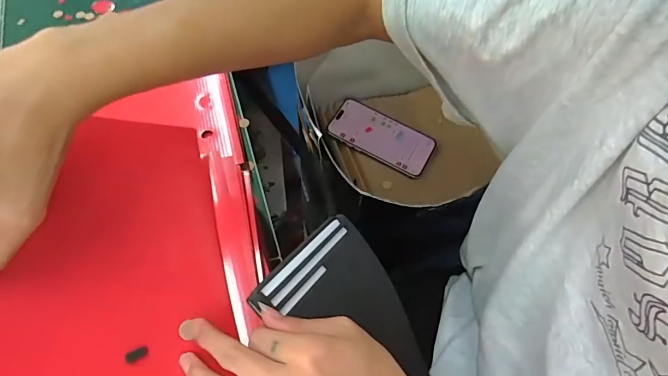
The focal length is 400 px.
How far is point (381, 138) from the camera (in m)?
0.600
